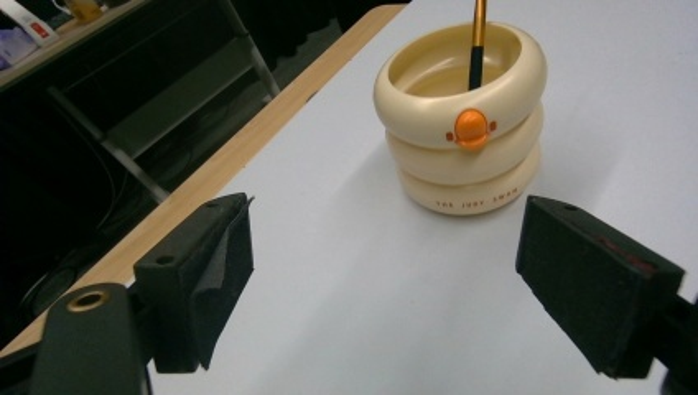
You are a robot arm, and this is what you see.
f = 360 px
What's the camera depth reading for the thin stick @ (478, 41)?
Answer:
224 millimeters
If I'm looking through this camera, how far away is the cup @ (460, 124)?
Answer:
189 millimeters
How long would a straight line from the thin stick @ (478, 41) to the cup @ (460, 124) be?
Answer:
73 millimeters
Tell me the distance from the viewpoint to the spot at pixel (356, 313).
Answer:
237 millimeters
